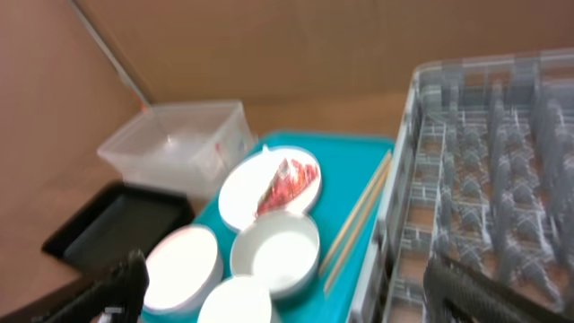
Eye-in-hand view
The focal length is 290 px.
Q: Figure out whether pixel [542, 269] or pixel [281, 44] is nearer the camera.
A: Pixel [542, 269]
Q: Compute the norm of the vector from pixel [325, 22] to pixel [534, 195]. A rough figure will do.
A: Approx. 462 mm
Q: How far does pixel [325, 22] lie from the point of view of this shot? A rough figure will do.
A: Approx. 595 mm
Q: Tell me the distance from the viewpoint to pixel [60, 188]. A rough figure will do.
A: Approx. 813 mm
